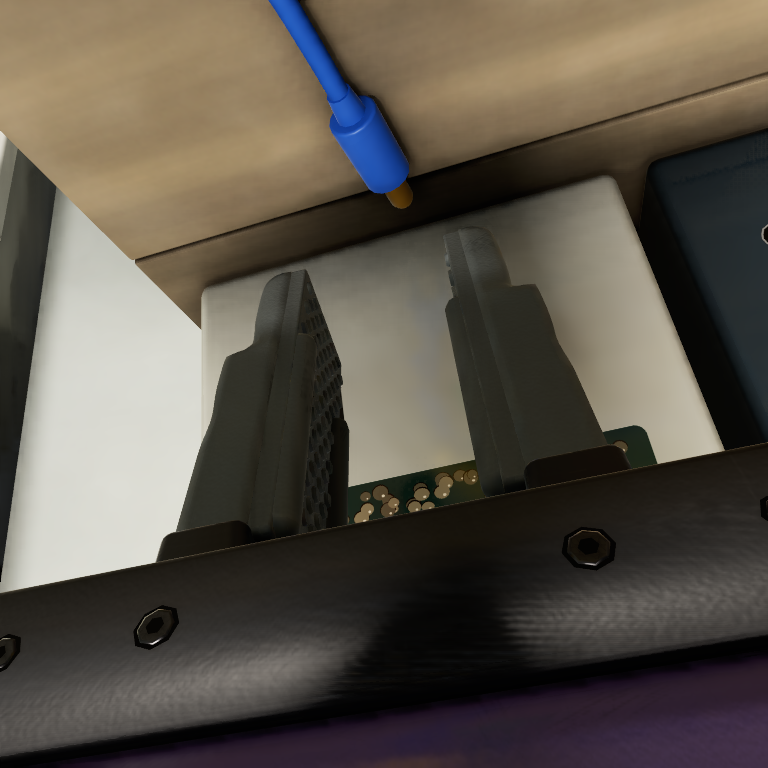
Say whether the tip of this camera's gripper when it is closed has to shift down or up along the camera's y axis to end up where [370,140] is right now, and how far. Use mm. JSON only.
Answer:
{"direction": "up", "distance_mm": 51}

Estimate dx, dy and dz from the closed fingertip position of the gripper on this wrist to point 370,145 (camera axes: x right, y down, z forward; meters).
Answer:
(-0.005, -0.050, 0.035)

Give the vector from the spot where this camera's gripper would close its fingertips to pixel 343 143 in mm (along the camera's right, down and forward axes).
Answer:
(-13, -50, 35)

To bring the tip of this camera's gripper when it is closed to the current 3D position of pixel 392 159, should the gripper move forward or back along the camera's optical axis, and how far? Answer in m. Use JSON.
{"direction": "forward", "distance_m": 0.043}

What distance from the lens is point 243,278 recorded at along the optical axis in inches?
9.82

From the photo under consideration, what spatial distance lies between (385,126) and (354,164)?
0.015 metres

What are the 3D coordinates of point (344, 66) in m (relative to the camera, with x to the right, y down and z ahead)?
(-0.011, -0.088, 0.180)

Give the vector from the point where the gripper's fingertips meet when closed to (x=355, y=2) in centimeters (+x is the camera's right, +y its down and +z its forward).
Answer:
(-0.8, -7.8, 1.3)

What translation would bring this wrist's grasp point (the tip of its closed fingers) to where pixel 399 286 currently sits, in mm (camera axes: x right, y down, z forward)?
(4, -15, 76)

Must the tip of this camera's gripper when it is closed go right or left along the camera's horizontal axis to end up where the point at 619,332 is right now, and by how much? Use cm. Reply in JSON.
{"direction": "right", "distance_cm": 7.1}

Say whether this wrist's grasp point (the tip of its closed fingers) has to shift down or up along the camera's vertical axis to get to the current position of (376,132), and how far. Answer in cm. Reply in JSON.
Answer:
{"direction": "up", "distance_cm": 5.3}

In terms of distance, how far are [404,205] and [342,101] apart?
0.045 metres

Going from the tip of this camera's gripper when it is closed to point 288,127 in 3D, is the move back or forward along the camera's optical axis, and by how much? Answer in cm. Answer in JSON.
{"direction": "forward", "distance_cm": 4.3}

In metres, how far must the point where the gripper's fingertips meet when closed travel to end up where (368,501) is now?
0.071

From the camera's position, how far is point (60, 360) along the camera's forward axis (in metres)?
0.503

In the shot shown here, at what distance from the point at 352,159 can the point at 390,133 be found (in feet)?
0.044

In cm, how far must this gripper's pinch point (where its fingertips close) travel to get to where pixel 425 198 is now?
9.1

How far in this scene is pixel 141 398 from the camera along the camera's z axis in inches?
18.39

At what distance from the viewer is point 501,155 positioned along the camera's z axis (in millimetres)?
217

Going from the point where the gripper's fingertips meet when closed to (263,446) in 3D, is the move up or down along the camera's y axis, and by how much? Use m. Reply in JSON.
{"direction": "down", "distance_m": 0.029}
